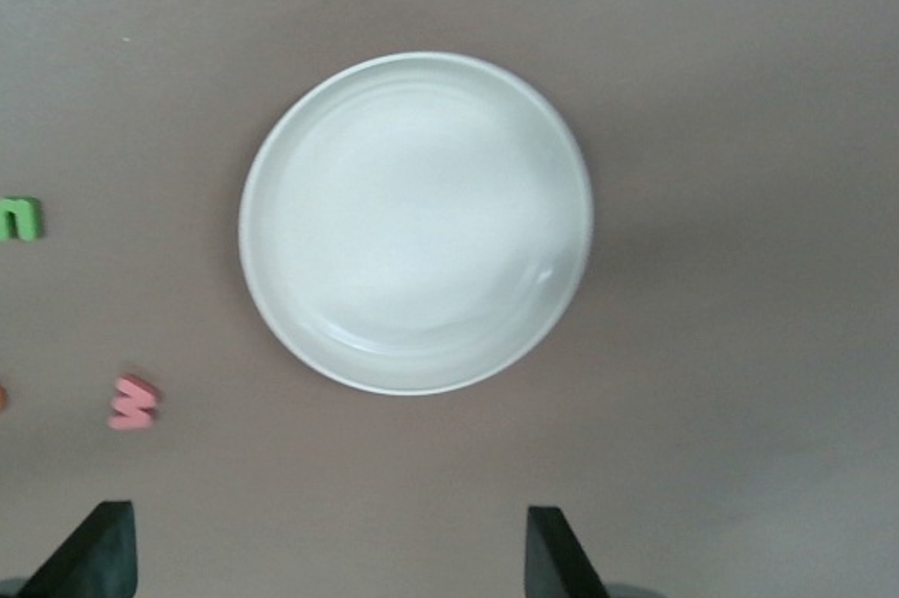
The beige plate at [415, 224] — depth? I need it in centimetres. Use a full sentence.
The range from the camera to the beige plate at [415, 224] is 39.4 cm.
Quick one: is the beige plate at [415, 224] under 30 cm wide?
Yes.
